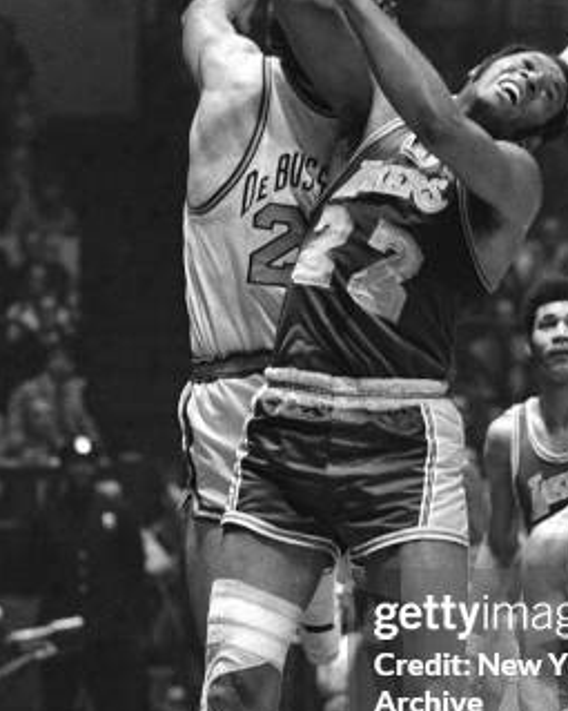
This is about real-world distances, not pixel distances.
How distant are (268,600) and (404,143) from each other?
3.58ft

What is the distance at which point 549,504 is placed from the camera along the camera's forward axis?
24.6 feet

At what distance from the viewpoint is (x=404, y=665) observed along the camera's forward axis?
539 cm

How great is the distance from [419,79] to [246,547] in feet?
3.65

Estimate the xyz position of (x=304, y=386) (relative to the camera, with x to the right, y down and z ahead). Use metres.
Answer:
(0.05, 0.07, 5.45)

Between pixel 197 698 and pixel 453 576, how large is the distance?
271 inches

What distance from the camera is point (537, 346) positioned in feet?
24.0

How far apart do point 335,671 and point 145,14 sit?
8.74m

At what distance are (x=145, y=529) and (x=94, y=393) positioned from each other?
8.90ft

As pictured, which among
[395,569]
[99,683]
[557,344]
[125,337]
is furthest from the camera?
[125,337]

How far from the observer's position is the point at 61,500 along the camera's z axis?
13.0 m

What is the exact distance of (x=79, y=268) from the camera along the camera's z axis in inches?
689

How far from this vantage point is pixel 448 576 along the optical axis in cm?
529

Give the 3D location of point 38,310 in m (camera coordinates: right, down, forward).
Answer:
(-1.60, -0.29, 15.93)

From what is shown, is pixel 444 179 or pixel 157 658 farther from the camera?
pixel 157 658

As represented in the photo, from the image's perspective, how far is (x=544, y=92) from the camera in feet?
17.9

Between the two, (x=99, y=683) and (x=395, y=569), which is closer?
(x=395, y=569)

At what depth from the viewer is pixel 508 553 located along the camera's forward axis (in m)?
8.05

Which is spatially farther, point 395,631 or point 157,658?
point 157,658

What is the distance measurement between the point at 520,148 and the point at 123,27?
1382cm

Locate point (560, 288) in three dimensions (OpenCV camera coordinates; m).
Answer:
(0.83, -0.20, 7.24)

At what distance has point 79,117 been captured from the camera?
1885 centimetres

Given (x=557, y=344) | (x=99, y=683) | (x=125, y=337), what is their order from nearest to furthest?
(x=557, y=344) → (x=99, y=683) → (x=125, y=337)
